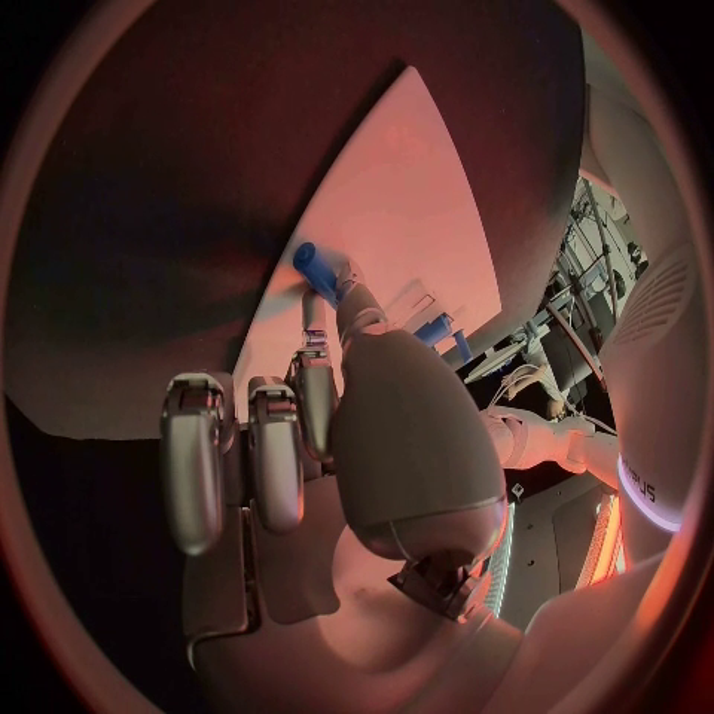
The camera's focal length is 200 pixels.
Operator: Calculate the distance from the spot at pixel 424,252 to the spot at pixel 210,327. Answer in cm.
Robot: 16.4 centimeters
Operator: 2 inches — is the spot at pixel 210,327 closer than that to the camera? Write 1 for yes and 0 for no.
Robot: 0
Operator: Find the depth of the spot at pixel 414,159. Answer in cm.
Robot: 8.0 centimeters
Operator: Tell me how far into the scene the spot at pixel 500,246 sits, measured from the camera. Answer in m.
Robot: 0.161 meters
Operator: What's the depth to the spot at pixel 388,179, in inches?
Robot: 3.4 inches
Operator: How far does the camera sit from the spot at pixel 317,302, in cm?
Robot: 12.4 centimeters
